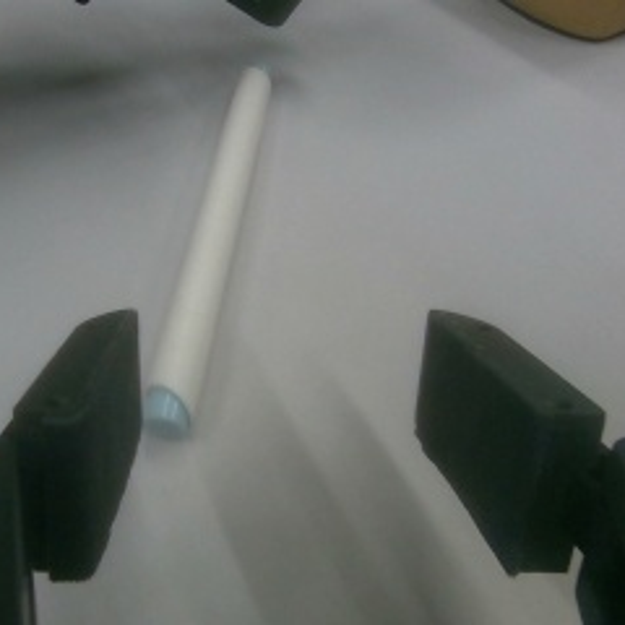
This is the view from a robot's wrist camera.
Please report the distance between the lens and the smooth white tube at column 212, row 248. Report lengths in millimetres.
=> 154mm
